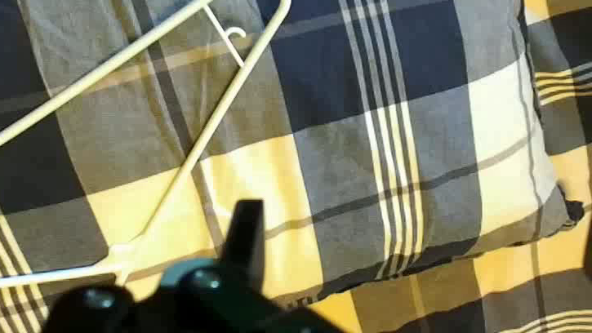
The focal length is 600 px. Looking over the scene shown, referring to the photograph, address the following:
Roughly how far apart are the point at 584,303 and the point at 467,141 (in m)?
0.376

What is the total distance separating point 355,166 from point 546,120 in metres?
0.303

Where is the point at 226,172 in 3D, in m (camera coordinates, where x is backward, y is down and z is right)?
(-0.449, 0.005, -0.052)

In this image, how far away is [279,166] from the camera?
0.458 metres

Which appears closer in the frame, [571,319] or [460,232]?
[460,232]

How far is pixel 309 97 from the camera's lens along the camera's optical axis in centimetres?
44.6

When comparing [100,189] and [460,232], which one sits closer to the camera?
[100,189]

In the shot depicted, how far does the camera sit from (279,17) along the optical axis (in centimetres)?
41.2

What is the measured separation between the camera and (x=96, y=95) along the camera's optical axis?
414 mm

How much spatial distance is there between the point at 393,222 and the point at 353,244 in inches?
1.52

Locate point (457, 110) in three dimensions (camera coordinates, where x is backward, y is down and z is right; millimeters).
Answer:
(-492, -46, 134)

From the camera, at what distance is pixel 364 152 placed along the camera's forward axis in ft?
1.557

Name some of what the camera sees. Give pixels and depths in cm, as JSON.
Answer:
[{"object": "plaid pillow", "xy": [346, 116], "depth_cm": 45.9}]

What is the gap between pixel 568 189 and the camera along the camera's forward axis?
69.3 cm

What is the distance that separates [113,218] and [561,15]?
50.4 centimetres

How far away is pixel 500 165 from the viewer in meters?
0.528

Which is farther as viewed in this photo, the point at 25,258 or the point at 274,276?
the point at 274,276

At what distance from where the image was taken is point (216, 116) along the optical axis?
42.7 cm
